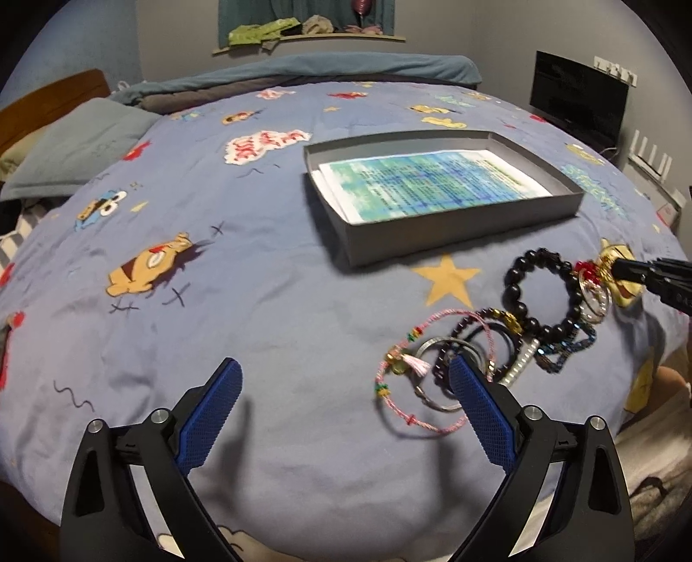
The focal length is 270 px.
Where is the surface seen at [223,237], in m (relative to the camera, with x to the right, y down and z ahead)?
(-0.113, -0.044, 0.224)

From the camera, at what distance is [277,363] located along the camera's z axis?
14.3 centimetres

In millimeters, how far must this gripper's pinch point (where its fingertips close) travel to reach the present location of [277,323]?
52

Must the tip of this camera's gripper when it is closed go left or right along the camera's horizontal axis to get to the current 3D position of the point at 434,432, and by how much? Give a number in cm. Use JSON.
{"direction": "right", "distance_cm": 4.8}

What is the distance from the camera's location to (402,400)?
5.39 inches

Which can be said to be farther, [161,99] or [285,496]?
[161,99]

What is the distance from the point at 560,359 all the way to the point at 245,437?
8.46 inches

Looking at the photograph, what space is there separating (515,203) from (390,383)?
0.565ft

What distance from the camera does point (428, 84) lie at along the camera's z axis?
3.106 feet

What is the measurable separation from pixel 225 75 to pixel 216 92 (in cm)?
9.7

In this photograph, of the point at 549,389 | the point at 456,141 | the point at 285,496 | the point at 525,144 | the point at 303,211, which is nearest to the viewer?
the point at 285,496

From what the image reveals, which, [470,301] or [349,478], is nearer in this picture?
[349,478]

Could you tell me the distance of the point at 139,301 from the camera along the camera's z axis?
167 millimetres

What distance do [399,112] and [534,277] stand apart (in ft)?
1.66

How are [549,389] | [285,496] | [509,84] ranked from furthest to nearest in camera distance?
1. [509,84]
2. [549,389]
3. [285,496]

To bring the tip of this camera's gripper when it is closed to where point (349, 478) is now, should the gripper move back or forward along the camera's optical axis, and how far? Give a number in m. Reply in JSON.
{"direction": "back", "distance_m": 0.023}

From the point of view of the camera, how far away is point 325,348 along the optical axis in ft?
0.50

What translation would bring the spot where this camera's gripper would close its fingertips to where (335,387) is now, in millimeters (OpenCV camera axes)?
(-5, 21, 8)

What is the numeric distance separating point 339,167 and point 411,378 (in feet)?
0.84

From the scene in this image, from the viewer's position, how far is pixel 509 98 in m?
1.37

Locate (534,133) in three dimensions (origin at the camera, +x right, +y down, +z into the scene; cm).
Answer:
(49.9, -40.5, 48.7)

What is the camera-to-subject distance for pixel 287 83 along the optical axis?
2.910ft

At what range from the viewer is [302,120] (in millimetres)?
475

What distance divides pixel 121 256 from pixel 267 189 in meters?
0.19

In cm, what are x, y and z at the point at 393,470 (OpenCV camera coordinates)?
(2.4, 9.4, 11.1)

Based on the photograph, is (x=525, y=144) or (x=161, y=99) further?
(x=161, y=99)

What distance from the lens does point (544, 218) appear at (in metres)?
0.21
